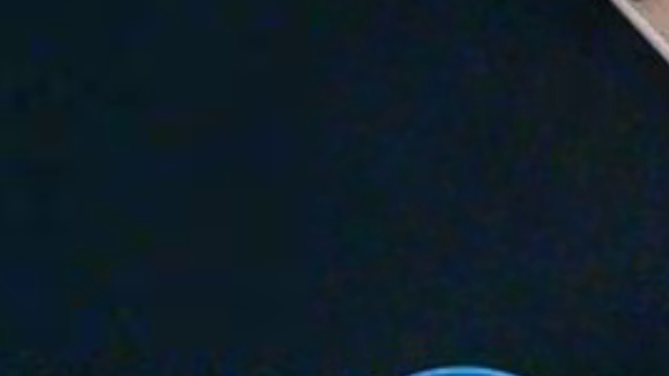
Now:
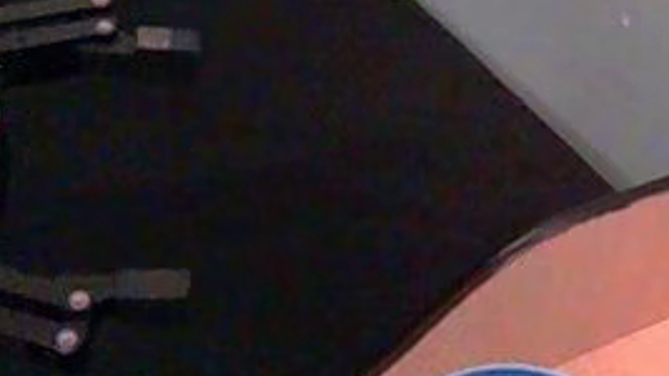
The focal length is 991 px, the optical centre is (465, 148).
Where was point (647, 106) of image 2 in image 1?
out of view
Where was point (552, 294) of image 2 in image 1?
out of view
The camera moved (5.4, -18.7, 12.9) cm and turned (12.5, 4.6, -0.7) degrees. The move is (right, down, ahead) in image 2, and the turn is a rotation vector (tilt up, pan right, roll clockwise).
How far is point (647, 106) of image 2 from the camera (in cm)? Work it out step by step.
Match in image 1: out of view, so can't triangulate
Depth by eye ≈ 45.6 cm
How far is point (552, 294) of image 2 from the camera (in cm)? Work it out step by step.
Match in image 1: out of view, so can't triangulate
Depth by eye ≈ 25.6 cm
